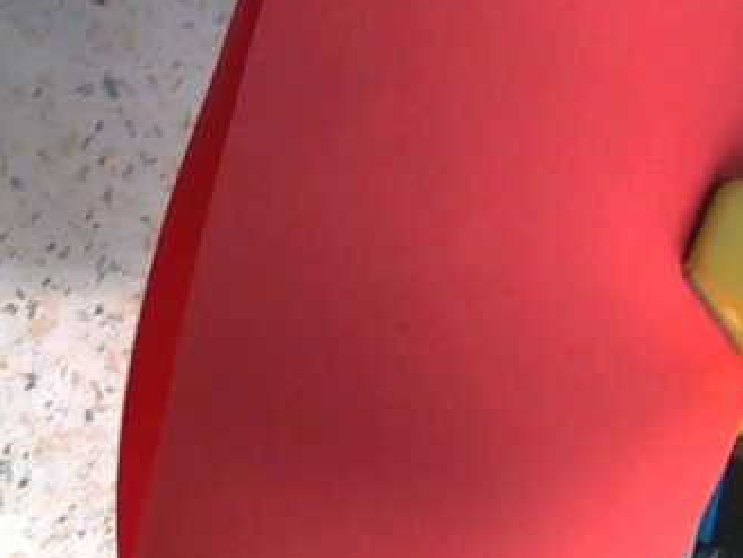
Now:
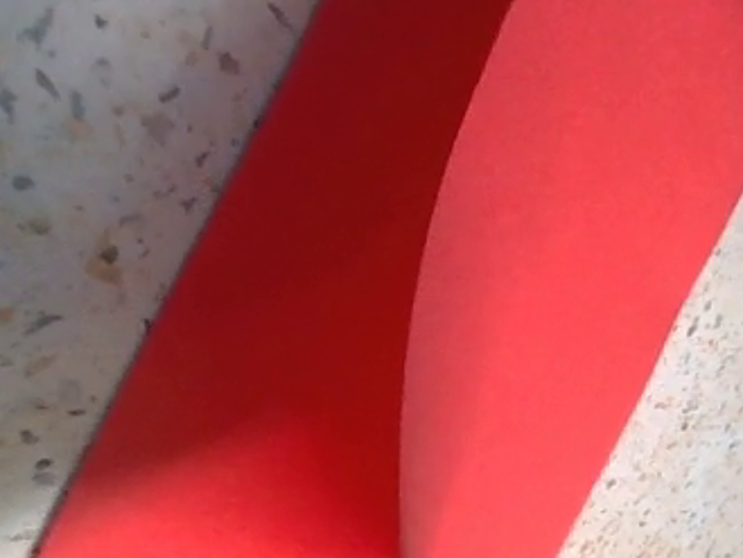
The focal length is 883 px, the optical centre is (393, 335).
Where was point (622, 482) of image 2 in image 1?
hidden
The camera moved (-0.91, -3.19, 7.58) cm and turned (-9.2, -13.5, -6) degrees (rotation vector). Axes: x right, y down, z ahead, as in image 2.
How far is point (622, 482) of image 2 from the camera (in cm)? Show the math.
Same point in image 1: hidden, so can't triangulate
Estimated depth ≈ 18.9 cm
